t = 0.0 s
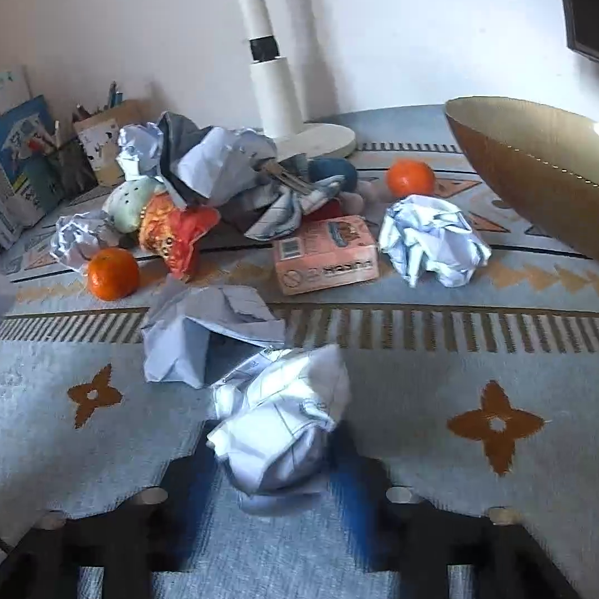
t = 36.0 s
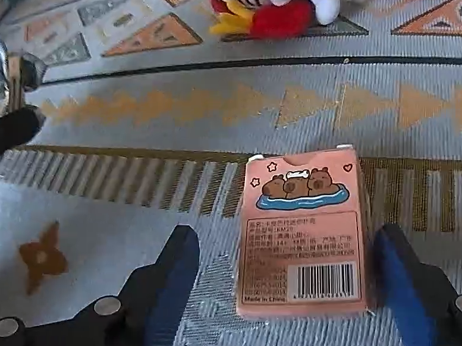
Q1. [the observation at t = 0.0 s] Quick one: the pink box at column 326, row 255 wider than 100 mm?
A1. no

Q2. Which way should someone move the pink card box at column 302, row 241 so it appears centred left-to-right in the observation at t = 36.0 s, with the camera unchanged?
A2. left

